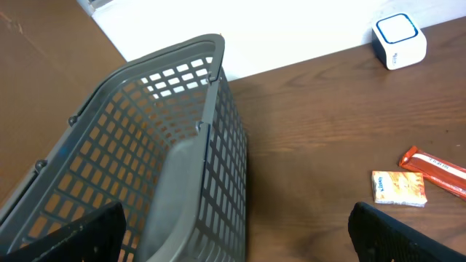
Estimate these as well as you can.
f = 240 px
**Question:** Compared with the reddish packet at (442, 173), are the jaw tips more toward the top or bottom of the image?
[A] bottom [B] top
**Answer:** [A]

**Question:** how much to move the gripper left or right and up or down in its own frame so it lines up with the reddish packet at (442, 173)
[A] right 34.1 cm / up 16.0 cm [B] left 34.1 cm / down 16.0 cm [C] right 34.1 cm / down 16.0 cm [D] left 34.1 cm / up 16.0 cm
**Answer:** [C]

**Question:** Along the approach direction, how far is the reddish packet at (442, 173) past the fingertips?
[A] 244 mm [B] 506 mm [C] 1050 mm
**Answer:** [A]

